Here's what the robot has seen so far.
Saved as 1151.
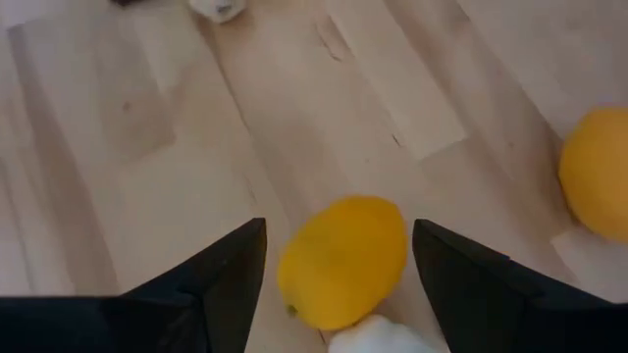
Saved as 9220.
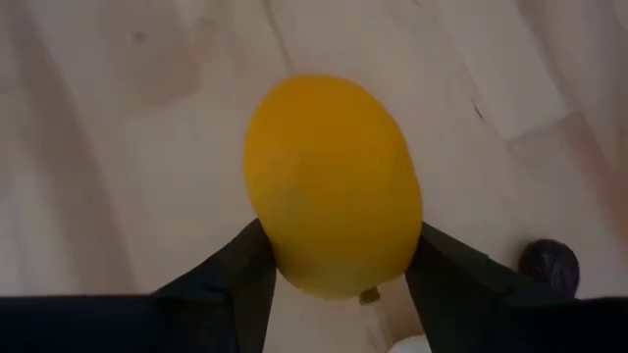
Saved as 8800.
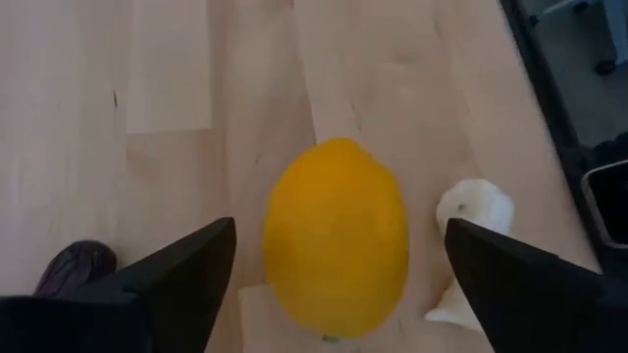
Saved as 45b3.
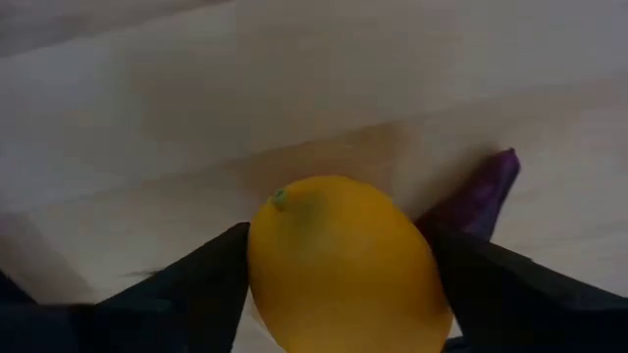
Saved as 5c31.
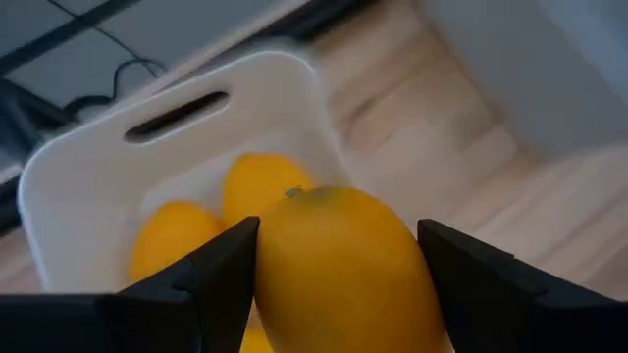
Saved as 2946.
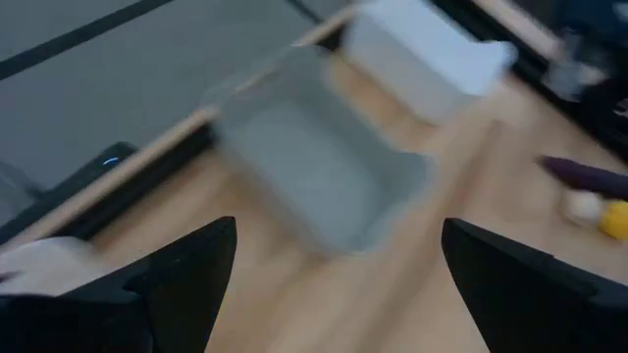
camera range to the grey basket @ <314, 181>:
14 inches.
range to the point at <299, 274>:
12 inches.
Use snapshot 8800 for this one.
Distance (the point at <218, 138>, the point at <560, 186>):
8 inches.
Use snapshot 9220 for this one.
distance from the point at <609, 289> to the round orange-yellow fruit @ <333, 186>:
7 inches.
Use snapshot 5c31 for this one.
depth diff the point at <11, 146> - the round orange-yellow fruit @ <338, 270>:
5 inches.
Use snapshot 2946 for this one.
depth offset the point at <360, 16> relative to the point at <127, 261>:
5 inches.
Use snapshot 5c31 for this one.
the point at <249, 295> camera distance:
4 inches.
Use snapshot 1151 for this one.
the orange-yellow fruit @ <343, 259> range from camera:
6 inches.
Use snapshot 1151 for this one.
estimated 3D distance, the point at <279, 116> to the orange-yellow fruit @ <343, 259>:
5 inches.
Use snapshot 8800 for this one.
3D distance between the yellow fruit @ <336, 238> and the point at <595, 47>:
78 inches.
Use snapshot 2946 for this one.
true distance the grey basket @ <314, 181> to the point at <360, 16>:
9 inches.
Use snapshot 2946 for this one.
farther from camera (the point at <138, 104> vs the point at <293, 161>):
The point at <138, 104>.
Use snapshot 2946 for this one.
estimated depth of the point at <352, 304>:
12 inches.
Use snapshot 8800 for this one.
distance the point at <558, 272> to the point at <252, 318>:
4 inches.
